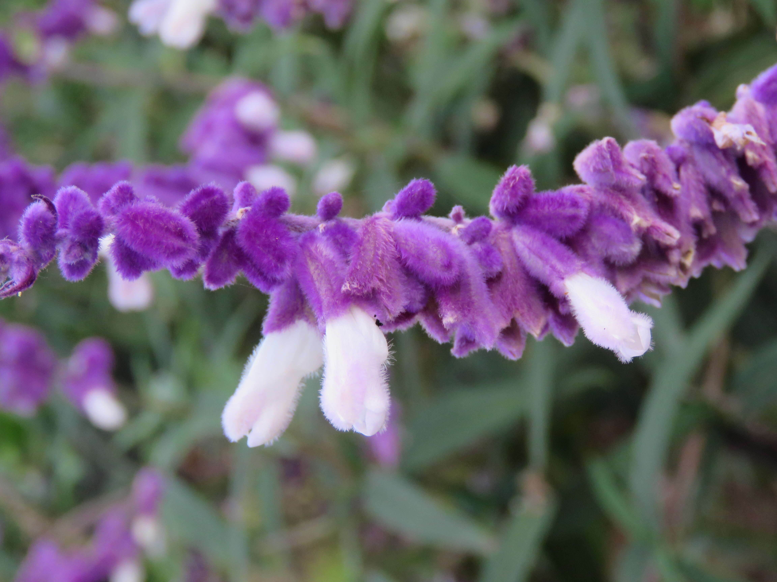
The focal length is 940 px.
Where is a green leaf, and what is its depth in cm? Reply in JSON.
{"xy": [422, 514], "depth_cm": 16.3}
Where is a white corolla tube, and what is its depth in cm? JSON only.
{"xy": [355, 374], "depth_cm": 9.1}
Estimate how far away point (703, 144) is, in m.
0.097
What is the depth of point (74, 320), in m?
0.227
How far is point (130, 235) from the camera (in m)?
0.093
